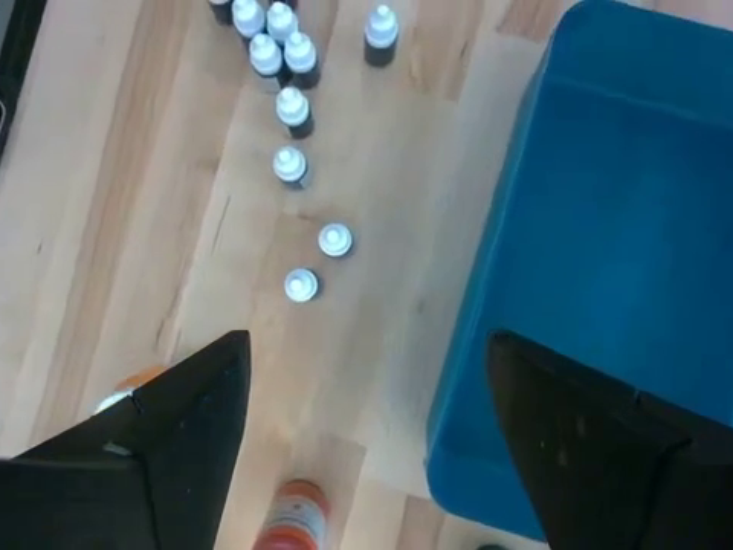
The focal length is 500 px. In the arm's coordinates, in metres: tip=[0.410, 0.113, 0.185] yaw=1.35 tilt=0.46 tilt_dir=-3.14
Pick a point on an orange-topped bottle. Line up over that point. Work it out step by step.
Orange-topped bottle: at (295, 526)
Spot straight below the gripper: (384, 332)
Offset right in the picture ~ -0.045 m
Offset up in the picture ~ -0.095 m
Picture right, in the arm's axes = (cos(yaw), sin(yaw)) = (cos(1.35), sin(1.35)) = (0.219, 0.976)
Picture up, in the arm's axes = (-sin(yaw), cos(yaw)) = (-0.976, 0.219)
Move = offset right * picture right + offset up * picture up = -0.045 * (0.219, 0.976) + (-0.095) * (-0.976, 0.219) = (0.083, -0.065) m
Goal = tip + move = (0.410, 0.113) + (0.083, -0.065) = (0.493, 0.048) m
Length of the move = sqrt(0.083**2 + (-0.065)**2) = 0.105 m
Lined up before moving (within 0.02 m)? 0.105 >= 0.02, so no
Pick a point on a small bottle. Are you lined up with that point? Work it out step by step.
Small bottle: at (298, 48)
Spot straight below the gripper: (384, 332)
Offset right in the picture ~ -0.045 m
Offset up in the picture ~ 0.155 m
Picture right, in the arm's axes = (cos(yaw), sin(yaw)) = (cos(1.35), sin(1.35)) = (0.219, 0.976)
Picture up, in the arm's axes = (-sin(yaw), cos(yaw)) = (-0.976, 0.219)
Move = offset right * picture right + offset up * picture up = -0.045 * (0.219, 0.976) + 0.155 * (-0.976, 0.219) = (-0.161, -0.010) m
Goal = tip + move = (0.410, 0.113) + (-0.161, -0.010) = (0.249, 0.103) m
Length of the move = sqrt((-0.161)**2 + (-0.010)**2) = 0.161 m
Lined up (within 0.02 m)? 0.161 >= 0.02, so no
